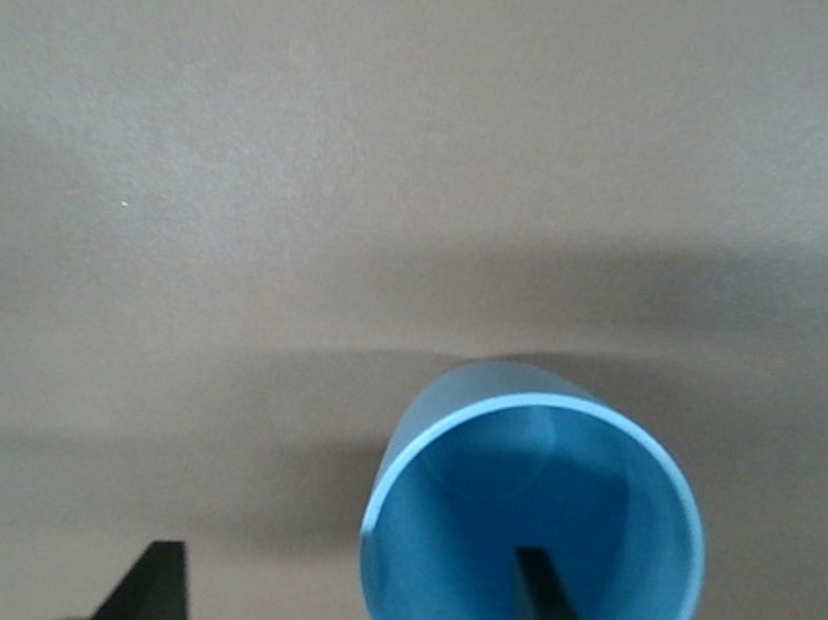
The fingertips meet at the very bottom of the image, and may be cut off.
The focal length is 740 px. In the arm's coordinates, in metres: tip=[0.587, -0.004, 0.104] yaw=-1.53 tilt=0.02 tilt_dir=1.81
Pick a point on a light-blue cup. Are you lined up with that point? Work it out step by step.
Light-blue cup: pixel (505, 459)
Going straight down, the gripper lands at: (373, 465)
Offset right in the picture ≈ 0.048 m
Offset up in the picture ≈ 0.002 m
Picture right, in the arm's axes = (cos(yaw), sin(yaw)) = (cos(-1.53), sin(-1.53)) = (0.041, -0.999)
Picture up, in the arm's axes = (-sin(yaw), cos(yaw)) = (0.999, 0.041)
Move = offset right × picture right + offset up × picture up = 0.048 × (0.041, -0.999) + 0.002 × (0.999, 0.041) = (0.004, -0.048) m
Target = tip + move = (0.587, -0.004) + (0.004, -0.048) = (0.591, -0.052) m
Length of the move = √(0.004² + (-0.048)²) = 0.048 m
Lined up (within 0.02 m)? 0.048 ≥ 0.02, so no
